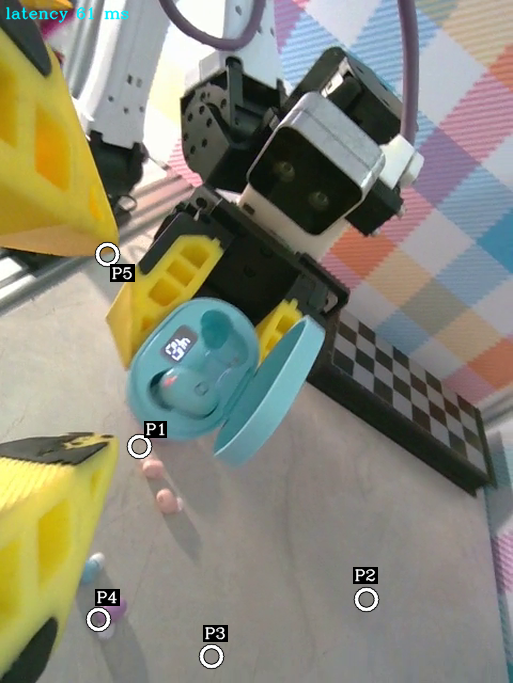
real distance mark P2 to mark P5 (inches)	20.5
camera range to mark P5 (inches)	22.2
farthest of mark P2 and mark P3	mark P2
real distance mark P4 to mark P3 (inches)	3.9
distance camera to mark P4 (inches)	12.3
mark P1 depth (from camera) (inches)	16.5
